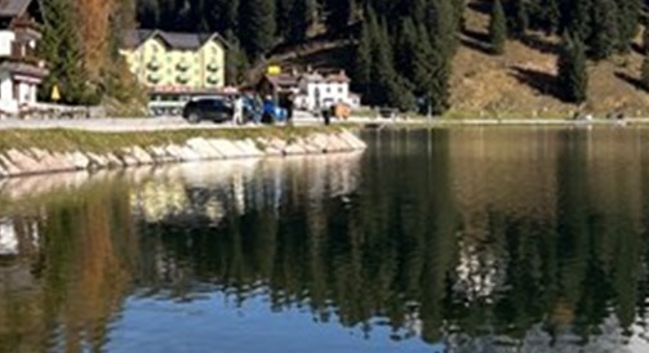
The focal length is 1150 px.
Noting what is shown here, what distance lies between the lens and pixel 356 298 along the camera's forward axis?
31.5 metres

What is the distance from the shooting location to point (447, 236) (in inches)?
1713

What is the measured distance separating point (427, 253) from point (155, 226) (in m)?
11.8

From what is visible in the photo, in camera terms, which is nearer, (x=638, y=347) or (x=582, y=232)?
(x=638, y=347)

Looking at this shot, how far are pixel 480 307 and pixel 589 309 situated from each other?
2.77 meters

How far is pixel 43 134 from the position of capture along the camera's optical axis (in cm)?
7341

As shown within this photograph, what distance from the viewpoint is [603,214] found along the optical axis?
50570 millimetres

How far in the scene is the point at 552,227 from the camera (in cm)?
4594

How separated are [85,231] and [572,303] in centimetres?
2030

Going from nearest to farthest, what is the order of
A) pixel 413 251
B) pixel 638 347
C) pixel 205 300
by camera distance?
1. pixel 638 347
2. pixel 205 300
3. pixel 413 251

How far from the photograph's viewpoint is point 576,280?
110 feet

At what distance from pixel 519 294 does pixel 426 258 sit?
23.4 ft

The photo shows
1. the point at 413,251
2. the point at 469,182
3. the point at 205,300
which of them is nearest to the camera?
the point at 205,300

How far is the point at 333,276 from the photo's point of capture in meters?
34.9

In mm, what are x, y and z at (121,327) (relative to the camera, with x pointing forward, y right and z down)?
(26926, -4683, 3513)

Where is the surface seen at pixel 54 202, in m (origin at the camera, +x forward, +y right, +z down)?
(52.97, -12.24, 1.21)

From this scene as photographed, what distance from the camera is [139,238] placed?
137ft

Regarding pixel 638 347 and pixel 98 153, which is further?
pixel 98 153

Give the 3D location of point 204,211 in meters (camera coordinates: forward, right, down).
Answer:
(50.76, -5.24, 1.56)

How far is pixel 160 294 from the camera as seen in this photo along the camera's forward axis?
3159cm

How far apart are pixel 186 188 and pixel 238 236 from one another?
20.0 m

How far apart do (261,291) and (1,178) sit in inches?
1383

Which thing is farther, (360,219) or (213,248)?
(360,219)
